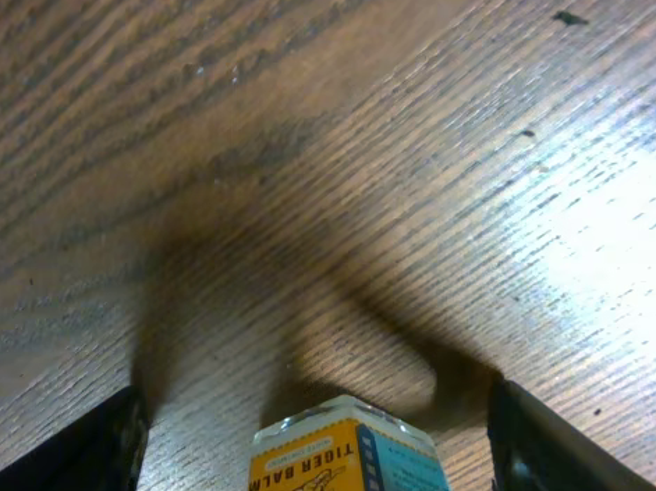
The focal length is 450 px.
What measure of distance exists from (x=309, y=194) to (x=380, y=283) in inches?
0.88

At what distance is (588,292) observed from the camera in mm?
92

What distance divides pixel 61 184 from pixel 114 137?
0.013 meters

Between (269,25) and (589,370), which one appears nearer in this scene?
(269,25)

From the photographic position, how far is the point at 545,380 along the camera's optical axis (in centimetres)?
9.9

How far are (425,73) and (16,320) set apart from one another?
90mm

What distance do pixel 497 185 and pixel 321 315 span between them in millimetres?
41

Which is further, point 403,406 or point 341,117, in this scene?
point 403,406

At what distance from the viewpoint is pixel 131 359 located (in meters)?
0.091

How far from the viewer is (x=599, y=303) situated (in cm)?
9.3

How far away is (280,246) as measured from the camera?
8.5 centimetres

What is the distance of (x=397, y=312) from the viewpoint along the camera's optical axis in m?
0.091

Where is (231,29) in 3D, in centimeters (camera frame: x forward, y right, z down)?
(7.0, -1.5, -3.4)

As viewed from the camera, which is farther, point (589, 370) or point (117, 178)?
point (589, 370)

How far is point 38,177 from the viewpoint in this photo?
0.077 meters

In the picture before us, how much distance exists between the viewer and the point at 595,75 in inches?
3.03

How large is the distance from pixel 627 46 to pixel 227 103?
0.066 metres

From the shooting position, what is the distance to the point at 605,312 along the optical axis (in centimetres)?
9.4

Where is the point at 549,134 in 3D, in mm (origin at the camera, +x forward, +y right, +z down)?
(80, 38, -19)

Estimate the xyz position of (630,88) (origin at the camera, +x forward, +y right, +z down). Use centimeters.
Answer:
(7.8, 5.0, -2.6)

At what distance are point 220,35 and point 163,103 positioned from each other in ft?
0.048
